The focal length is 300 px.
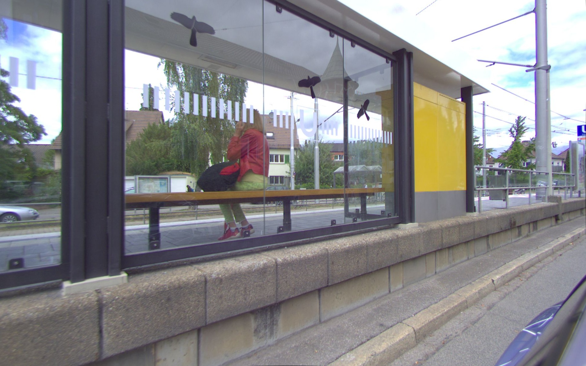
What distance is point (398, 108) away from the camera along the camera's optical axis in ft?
13.1

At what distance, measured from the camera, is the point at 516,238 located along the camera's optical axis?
22.1 feet

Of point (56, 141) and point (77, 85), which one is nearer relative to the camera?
point (77, 85)

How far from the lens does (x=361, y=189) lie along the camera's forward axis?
3.83 m

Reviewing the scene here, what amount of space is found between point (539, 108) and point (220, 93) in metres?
12.2

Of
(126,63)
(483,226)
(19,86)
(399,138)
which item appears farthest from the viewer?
(483,226)

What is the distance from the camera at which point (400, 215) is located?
399 centimetres

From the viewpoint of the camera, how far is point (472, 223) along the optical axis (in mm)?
4979

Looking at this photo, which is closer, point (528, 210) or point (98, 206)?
point (98, 206)

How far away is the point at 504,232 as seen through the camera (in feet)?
20.3

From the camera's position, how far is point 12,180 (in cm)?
2482

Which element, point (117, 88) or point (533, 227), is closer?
point (117, 88)

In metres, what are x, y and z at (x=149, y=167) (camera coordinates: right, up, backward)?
(-0.96, 0.08, -2.08)

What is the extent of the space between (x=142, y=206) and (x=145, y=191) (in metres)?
0.12

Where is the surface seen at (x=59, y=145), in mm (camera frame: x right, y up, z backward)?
(-28179, 4080, -37174)

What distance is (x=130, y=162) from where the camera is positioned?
1958 mm

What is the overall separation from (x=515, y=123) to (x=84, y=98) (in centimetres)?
7069

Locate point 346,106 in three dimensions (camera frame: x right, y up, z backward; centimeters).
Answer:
(63, 77, -333)

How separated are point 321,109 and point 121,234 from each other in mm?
8956

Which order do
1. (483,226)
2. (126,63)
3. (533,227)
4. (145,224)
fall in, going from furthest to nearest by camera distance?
(533,227), (483,226), (145,224), (126,63)

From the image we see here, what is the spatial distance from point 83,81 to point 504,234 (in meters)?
7.35

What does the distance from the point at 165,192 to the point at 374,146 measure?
301 centimetres

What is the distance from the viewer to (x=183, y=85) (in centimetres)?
214
